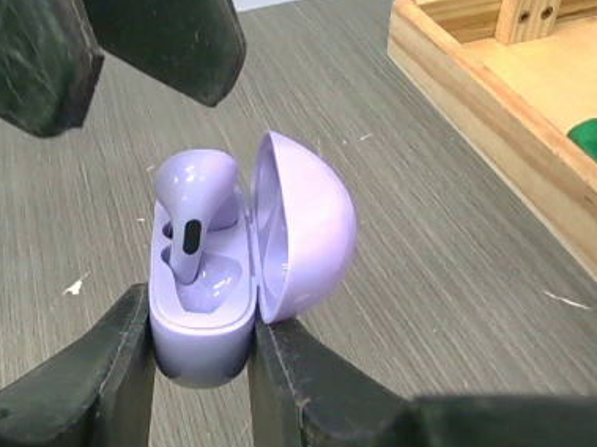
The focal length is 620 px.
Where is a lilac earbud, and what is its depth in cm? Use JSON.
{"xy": [196, 180], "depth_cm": 12.1}
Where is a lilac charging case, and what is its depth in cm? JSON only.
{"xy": [273, 265], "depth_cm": 11.6}
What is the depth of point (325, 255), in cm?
10.8
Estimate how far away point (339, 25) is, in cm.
60.0
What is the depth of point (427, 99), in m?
0.499
